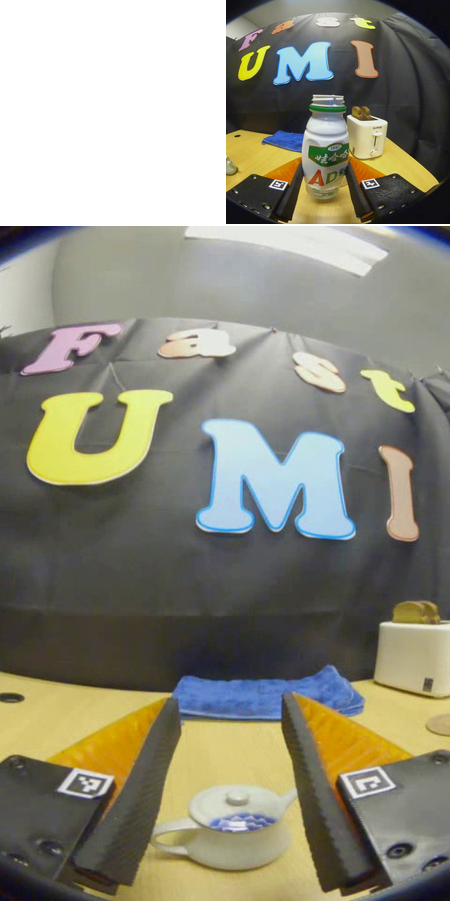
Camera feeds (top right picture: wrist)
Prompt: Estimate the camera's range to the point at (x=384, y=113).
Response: 21.9 in

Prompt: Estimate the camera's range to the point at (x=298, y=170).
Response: 3.7 in

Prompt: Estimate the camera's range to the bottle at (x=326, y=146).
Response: 3.3 in

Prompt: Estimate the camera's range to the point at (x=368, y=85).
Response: 20.8 in

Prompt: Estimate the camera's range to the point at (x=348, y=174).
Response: 4.1 in

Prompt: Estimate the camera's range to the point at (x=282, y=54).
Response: 17.2 in

